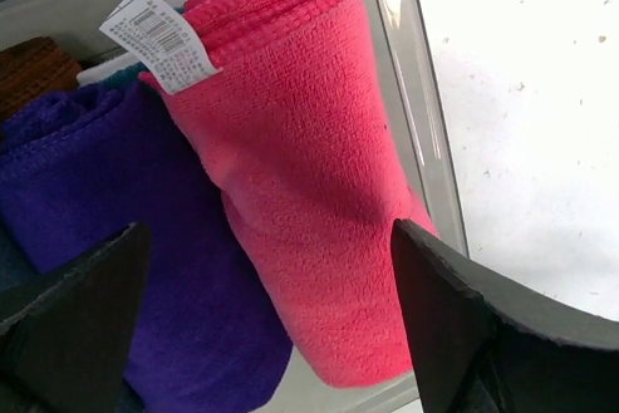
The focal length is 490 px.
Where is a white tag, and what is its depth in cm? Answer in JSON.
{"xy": [175, 72], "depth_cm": 15.3}
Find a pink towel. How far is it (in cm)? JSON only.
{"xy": [286, 128], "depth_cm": 16.1}
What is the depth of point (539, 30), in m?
0.332
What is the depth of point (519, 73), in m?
0.341
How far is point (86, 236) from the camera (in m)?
0.177
